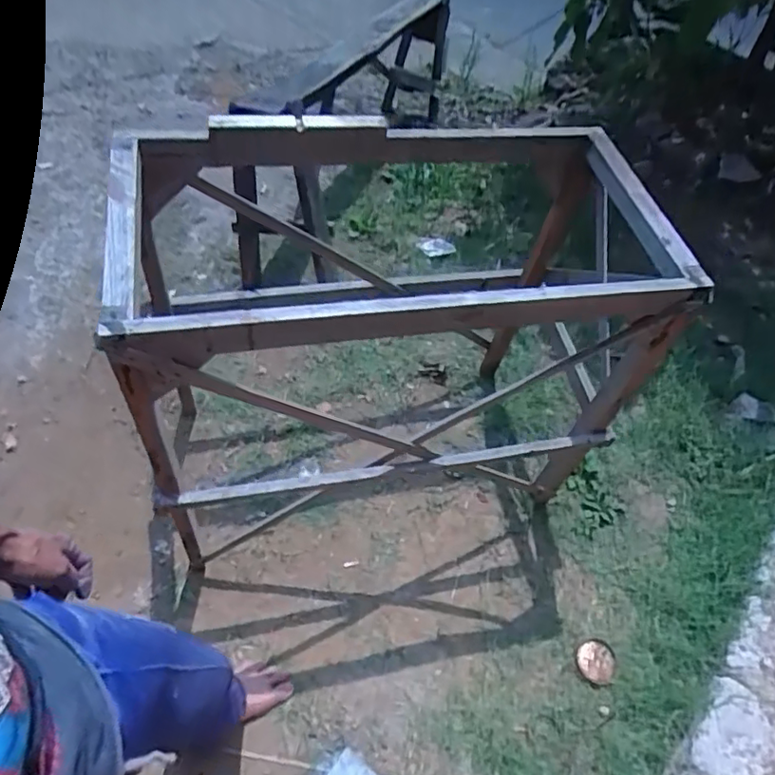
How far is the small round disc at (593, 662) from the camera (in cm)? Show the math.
Opposite edges: (595, 638), (595, 686)
Physical size ≈ 10.7 cm
Size in pixels = 686 − 638 = 48 px
Focal length ≈ 590 px
Depth = focal length × physical size ÷ size in pixels = 590 × 10.7 ÷ 48 = 131.5 cm
